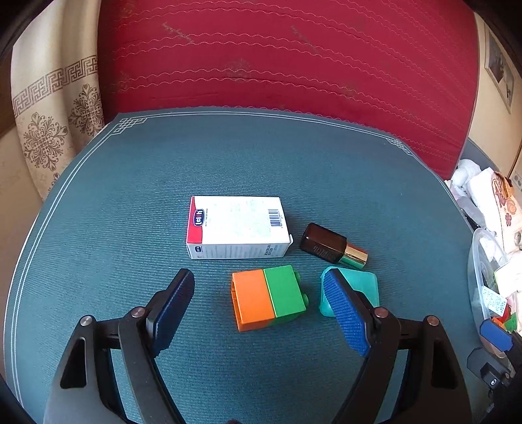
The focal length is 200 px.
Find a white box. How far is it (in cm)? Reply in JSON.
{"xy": [237, 227], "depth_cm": 14.2}
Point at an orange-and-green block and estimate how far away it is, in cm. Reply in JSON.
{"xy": [269, 297], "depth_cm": 10.5}
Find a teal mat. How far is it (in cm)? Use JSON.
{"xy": [130, 202], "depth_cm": 17.6}
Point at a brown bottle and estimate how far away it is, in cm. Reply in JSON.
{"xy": [333, 246], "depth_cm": 15.0}
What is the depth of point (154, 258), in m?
0.142
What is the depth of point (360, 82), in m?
0.422
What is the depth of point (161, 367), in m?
0.090
